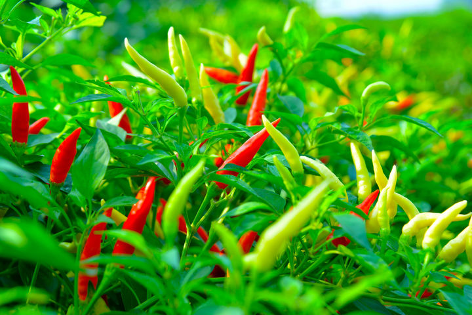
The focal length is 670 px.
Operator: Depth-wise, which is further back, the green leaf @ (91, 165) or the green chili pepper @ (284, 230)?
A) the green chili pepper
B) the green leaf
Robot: B
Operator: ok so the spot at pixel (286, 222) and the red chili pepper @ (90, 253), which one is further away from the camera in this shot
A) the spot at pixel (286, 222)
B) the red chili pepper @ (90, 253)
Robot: B
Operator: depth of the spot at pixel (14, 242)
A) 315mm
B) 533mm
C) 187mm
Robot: A
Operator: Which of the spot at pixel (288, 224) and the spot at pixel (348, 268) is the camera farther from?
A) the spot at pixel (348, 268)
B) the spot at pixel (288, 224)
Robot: A
